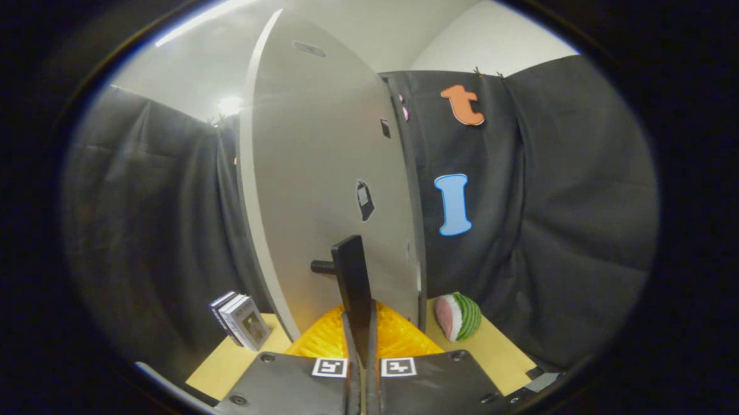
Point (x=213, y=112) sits 0.864 m from the camera.
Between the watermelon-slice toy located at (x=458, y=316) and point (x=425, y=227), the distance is 0.461 m.
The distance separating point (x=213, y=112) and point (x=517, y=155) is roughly 1.757 m.
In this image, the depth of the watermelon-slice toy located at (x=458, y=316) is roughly 0.565 m.
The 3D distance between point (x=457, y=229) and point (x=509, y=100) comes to 0.854 m.
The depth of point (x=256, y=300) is 0.962 m.
